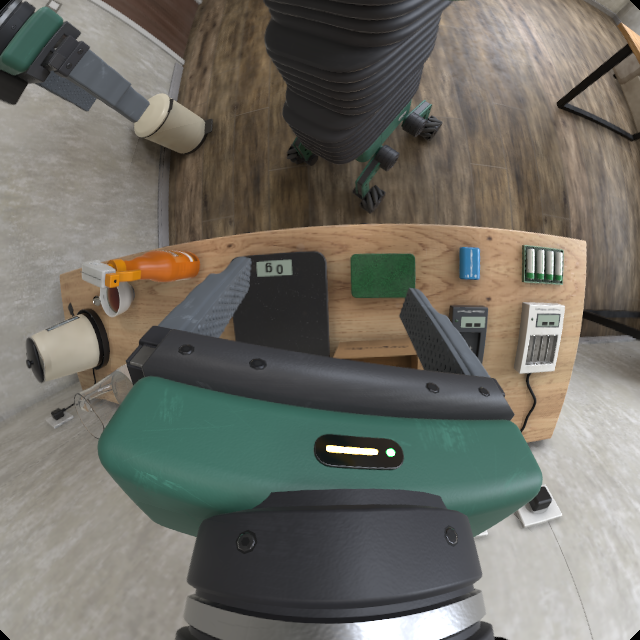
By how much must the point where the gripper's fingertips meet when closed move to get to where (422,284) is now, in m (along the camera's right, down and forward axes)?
(0.154, -0.033, 0.212)

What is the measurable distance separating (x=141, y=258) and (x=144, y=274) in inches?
1.03

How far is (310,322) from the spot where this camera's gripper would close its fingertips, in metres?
0.245

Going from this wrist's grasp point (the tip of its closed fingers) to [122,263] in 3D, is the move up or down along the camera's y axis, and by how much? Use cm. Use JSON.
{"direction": "up", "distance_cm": 5.8}

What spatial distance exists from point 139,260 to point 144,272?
0.82 inches

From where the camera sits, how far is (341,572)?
0.023 meters

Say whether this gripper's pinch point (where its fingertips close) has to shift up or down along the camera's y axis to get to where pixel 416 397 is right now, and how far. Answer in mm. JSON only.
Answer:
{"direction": "down", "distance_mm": 44}

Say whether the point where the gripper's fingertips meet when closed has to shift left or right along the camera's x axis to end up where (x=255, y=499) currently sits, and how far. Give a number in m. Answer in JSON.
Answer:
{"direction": "left", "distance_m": 0.017}

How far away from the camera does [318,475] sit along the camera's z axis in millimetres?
44

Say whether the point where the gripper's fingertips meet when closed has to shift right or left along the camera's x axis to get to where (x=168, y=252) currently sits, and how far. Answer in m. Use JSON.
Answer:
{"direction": "left", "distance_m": 0.264}

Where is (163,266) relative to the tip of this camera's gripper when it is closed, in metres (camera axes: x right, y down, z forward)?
(-0.255, -0.063, 0.187)

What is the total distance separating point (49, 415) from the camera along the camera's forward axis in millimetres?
518

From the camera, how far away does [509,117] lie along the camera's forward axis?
0.844 metres

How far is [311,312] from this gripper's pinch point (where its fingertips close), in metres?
0.239

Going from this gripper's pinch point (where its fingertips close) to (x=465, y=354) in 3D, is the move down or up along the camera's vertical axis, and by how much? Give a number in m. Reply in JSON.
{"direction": "down", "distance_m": 0.039}

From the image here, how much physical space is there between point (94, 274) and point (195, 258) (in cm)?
20.9

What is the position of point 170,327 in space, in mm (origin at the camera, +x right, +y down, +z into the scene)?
(-56, 3, 91)

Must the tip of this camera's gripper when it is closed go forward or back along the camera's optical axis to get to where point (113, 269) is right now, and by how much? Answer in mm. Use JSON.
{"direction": "forward", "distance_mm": 80}

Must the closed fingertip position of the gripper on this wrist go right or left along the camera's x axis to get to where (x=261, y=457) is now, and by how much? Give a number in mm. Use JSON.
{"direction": "left", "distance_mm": 17}

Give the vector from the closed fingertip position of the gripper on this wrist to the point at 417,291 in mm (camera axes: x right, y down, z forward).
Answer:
(61, 3, -8)
